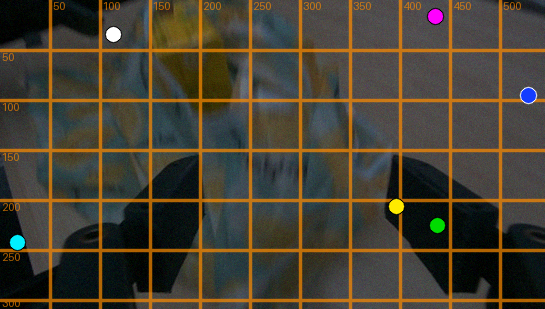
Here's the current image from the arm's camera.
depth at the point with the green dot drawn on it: 74 millimetres.
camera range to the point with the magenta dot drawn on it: 380 millimetres.
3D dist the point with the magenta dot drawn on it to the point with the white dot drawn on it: 448 millimetres.
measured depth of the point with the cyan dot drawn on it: 261 millimetres.
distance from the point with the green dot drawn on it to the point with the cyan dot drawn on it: 346 millimetres.
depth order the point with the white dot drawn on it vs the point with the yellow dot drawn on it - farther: The point with the white dot drawn on it.
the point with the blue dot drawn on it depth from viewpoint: 273 millimetres.
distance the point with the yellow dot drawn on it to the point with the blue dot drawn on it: 287 millimetres.
